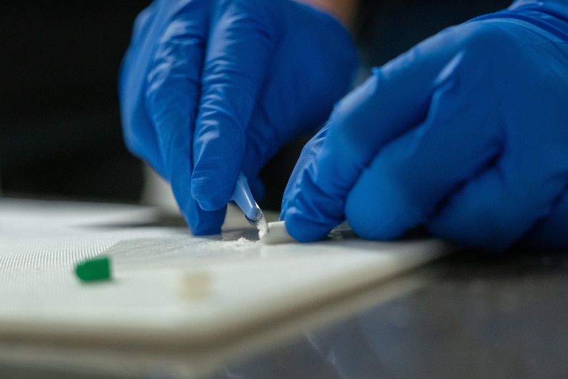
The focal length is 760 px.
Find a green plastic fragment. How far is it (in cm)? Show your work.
Position in the image: (94, 269)
Edge pixels: (75, 272), (110, 267)
Apparent size = sqrt((110 - 75)**2 + (272 - 267)**2) = 35 px
Actual size ~ 1.0 cm
Depth = focal length * actual size / apparent size = 760 * 1.0 / 35 = 21.7 cm
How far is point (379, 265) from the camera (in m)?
0.23
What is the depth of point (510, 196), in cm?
23.6
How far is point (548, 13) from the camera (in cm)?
29.7
